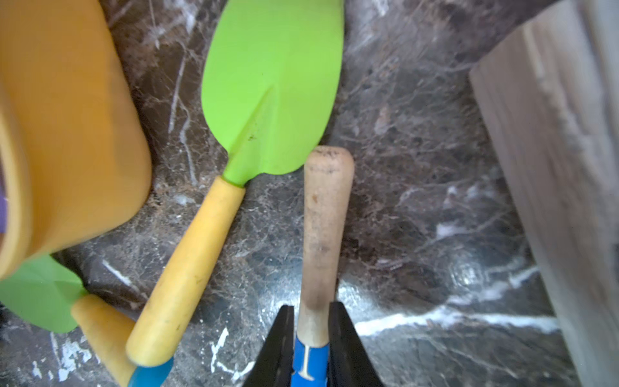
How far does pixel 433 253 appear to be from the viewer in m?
0.104

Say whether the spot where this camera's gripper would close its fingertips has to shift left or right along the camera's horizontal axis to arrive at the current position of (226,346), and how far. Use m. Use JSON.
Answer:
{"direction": "left", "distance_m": 0.055}

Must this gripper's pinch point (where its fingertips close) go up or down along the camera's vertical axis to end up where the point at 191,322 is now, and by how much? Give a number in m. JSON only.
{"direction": "down", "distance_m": 0.034}

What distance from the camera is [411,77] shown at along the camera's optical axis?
0.097m

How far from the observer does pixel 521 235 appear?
0.305 ft

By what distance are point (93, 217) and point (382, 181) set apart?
150mm

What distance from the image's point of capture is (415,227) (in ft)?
0.342

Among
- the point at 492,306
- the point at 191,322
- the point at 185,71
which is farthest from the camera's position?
the point at 191,322

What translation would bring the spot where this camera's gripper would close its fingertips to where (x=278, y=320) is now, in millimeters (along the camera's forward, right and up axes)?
(-14, -11, 7)

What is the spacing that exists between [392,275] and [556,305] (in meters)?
0.066

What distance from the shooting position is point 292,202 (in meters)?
0.120

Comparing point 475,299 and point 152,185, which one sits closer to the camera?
point 475,299

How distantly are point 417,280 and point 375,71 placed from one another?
9.6cm

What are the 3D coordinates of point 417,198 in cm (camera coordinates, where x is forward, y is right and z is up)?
(10.2, 5.2, -0.2)

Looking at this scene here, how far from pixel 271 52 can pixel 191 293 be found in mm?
123

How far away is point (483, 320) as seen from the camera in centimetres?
10.1

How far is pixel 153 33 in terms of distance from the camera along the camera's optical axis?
0.430 feet

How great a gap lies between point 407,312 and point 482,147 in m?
0.081

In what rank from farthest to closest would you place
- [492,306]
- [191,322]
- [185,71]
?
[191,322], [185,71], [492,306]

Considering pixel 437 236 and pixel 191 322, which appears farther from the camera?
pixel 191 322

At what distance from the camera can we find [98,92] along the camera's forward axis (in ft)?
0.370

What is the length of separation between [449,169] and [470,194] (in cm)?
1.4

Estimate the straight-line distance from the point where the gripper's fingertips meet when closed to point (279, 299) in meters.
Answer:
0.040

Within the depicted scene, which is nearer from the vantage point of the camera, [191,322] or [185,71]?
[185,71]

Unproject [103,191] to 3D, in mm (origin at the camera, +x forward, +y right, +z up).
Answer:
(112, -105, 1)

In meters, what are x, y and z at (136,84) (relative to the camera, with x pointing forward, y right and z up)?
(0.140, -0.110, 0.066)

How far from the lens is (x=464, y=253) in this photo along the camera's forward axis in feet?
0.328
